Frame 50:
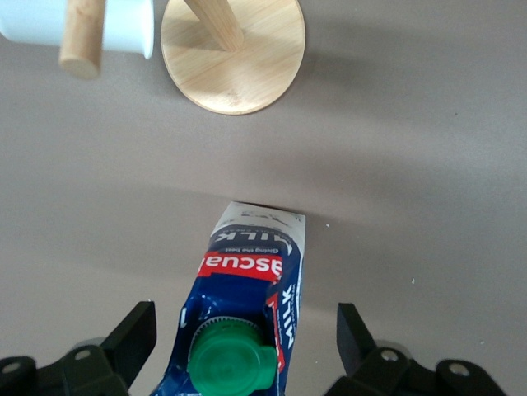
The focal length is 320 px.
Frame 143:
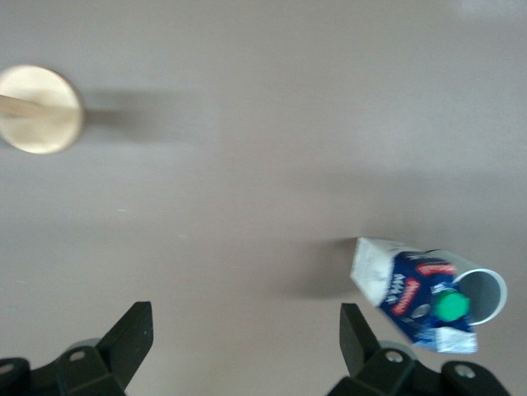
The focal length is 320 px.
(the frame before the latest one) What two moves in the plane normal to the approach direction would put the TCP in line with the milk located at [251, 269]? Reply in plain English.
Getting the TCP in line with the milk located at [251, 269] takes 0.004 m right and 0.033 m up.
